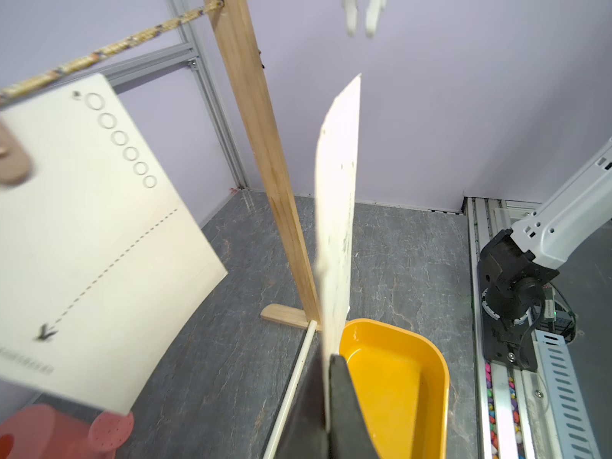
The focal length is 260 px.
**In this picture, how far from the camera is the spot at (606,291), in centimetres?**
~42.3 centimetres

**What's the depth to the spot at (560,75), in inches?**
~17.6 inches

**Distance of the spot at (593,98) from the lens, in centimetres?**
~45.0 centimetres

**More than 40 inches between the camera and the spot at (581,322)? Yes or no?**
no

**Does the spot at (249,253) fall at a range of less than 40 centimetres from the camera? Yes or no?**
no

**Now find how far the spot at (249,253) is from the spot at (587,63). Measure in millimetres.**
~760 millimetres

